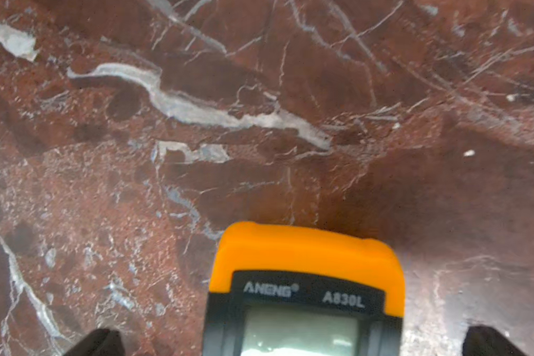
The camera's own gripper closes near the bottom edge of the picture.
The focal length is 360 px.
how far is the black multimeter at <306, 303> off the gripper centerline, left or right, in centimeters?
right: 0.5
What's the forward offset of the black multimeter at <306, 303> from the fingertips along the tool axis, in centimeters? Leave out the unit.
2.1
